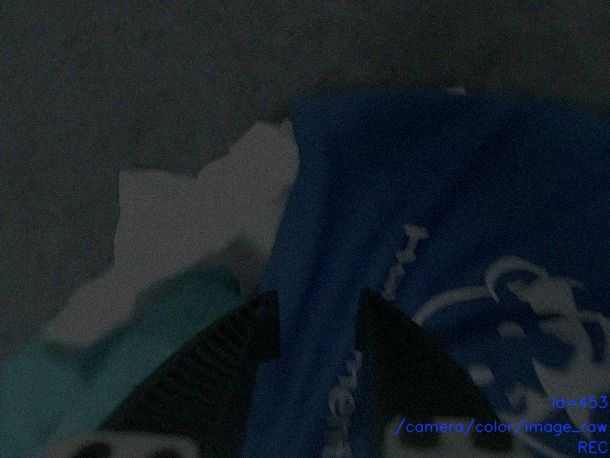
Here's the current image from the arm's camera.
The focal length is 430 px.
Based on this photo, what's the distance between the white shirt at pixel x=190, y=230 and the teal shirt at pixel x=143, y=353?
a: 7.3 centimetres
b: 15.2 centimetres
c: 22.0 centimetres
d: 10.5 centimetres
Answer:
a: 7.3 centimetres
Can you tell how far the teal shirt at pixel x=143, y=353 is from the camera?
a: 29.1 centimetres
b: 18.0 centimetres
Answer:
b: 18.0 centimetres
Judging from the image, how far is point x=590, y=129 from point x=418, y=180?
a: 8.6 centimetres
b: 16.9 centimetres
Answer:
a: 8.6 centimetres
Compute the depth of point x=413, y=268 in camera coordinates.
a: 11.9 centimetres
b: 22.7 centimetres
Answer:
b: 22.7 centimetres
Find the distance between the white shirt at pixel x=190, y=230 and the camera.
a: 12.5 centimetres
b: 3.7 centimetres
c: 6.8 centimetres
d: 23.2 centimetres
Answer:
d: 23.2 centimetres
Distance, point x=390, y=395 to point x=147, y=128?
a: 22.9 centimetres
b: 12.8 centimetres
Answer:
a: 22.9 centimetres
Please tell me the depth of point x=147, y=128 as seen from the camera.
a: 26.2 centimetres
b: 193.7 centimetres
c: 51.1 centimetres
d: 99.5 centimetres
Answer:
a: 26.2 centimetres
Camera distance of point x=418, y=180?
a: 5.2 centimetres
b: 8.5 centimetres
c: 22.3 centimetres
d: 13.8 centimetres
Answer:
c: 22.3 centimetres
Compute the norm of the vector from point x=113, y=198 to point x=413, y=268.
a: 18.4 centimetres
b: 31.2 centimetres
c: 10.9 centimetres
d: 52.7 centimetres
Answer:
a: 18.4 centimetres
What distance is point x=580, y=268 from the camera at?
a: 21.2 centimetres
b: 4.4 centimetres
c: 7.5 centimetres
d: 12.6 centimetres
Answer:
a: 21.2 centimetres
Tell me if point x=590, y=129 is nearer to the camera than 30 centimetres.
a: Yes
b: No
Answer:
a: Yes
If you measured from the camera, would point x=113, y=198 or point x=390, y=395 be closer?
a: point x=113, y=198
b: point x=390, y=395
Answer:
b: point x=390, y=395
